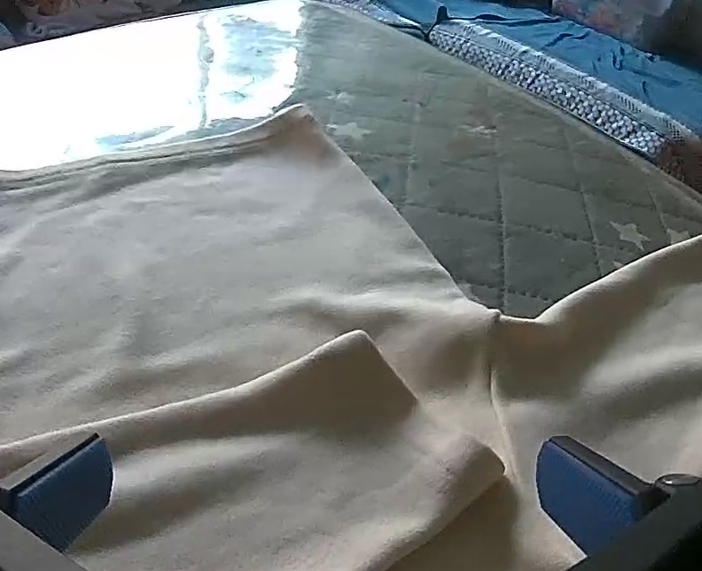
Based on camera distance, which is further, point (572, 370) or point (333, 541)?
point (572, 370)

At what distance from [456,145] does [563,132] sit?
3.71 inches

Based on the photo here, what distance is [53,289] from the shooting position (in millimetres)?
261

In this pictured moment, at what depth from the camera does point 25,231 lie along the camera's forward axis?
0.291 m

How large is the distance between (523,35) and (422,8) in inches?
11.94

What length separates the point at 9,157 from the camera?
349mm

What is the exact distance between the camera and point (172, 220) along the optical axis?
0.311 meters

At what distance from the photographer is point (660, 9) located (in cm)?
165.4

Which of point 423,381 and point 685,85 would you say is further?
point 685,85

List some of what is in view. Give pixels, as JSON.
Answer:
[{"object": "glass-topped table", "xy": [501, 152]}]

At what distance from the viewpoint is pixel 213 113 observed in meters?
0.411

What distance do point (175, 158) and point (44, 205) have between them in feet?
0.271

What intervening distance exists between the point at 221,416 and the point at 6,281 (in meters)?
0.124

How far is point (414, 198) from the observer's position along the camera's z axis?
0.356 meters

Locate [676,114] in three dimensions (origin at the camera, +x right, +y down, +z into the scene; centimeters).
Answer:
(75.9, -39.2, 136.6)

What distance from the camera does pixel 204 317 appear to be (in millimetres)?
258

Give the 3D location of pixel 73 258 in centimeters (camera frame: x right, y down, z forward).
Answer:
(-12.5, -1.2, 28.0)

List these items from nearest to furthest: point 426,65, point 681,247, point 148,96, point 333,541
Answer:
point 333,541, point 681,247, point 148,96, point 426,65
